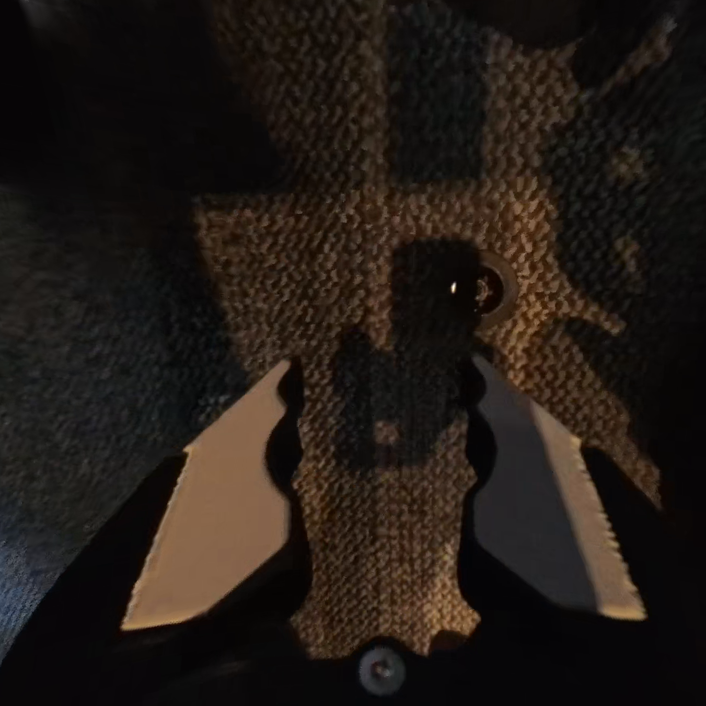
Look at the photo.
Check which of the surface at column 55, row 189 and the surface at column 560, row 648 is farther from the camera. The surface at column 55, row 189.
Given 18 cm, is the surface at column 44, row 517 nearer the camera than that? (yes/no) No.
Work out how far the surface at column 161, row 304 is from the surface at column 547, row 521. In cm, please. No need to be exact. About 28 cm.
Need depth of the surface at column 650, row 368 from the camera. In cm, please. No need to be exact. About 22 cm.
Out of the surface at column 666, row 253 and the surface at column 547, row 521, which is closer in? The surface at column 547, row 521.
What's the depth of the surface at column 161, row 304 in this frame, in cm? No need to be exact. About 30 cm.
